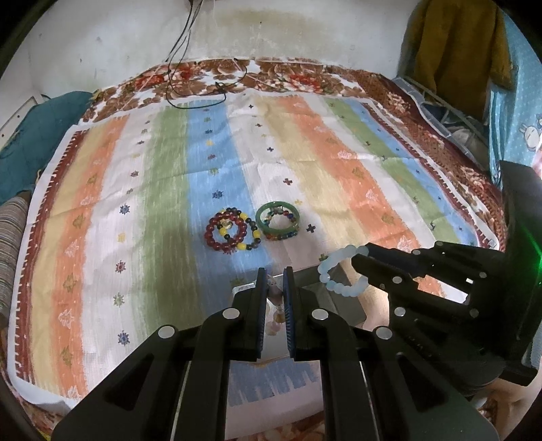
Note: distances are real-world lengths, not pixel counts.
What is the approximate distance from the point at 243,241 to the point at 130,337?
234 mm

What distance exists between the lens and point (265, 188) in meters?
0.395

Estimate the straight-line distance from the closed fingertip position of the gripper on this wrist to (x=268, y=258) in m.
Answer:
0.190

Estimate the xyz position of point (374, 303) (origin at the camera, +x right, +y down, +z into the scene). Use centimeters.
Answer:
(15.4, 12.4, 28.1)

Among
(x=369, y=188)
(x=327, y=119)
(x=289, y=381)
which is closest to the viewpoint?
(x=289, y=381)

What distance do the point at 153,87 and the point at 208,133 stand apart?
0.471 metres

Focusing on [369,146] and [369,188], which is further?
[369,146]

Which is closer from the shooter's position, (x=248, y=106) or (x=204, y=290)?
(x=204, y=290)

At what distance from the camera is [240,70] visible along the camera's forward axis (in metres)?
0.702

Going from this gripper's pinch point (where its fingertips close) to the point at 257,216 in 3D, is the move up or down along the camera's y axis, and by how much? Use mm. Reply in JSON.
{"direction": "up", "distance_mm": 47}

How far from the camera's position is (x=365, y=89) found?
2.687 ft

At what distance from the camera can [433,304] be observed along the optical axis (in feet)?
0.288

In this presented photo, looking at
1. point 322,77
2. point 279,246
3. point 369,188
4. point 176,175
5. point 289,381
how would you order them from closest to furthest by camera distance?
1. point 289,381
2. point 279,246
3. point 176,175
4. point 369,188
5. point 322,77

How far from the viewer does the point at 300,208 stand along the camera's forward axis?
37.7 cm

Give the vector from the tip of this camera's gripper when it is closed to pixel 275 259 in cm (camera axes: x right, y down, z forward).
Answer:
(0.2, 2.0, 18.9)

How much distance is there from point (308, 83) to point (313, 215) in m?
0.701

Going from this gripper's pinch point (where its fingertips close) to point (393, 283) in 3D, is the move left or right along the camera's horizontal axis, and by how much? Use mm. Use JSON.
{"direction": "right", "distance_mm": 80}

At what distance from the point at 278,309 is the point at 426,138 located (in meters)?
1.027

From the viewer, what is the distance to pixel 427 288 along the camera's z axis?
31.4cm

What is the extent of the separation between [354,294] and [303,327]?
0.107m

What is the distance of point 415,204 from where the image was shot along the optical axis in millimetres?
440

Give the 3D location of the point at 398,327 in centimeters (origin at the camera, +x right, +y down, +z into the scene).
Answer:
(7.0, 5.8, 9.2)

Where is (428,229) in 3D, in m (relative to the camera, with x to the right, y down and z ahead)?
(0.365, 0.013, 0.397)

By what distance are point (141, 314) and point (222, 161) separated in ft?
1.095

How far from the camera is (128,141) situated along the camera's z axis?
1.428 feet

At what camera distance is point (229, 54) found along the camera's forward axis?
27.57 inches
